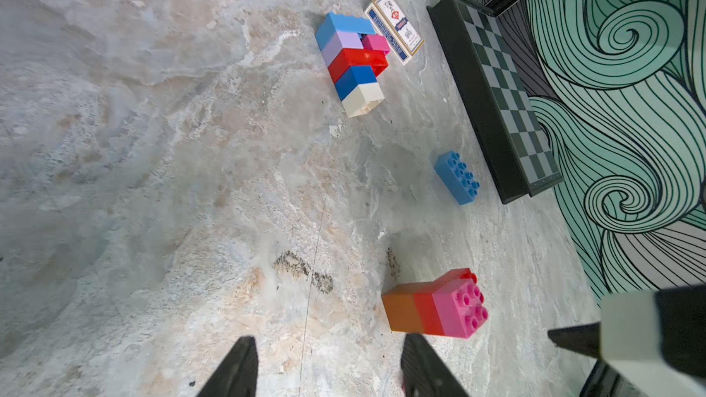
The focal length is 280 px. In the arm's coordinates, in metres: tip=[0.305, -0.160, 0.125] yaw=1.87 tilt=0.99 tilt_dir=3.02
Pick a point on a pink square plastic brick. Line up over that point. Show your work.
Pink square plastic brick: at (462, 310)
Where the gripper would land: (236, 330)
Error right in the image ≈ 0.147 m
Error up in the image ≈ 0.011 m
Image right, in the arm's axes = (cos(yaw), sin(yaw)) = (cos(1.87), sin(1.87)) = (-0.295, 0.956)
Image up, in the arm's axes = (-sin(yaw), cos(yaw)) = (-0.956, -0.295)
Move = error right × image right + error up × image up = 0.147 × (-0.295, 0.956) + 0.011 × (-0.956, -0.295) = (-0.054, 0.137) m
Target = tip + move = (0.305, -0.160) + (-0.054, 0.137) = (0.251, -0.023) m
Distance to move = √((-0.054)² + 0.137²) = 0.147 m
Already lined up (within 0.02 m)? 0.147 ≥ 0.02, so no
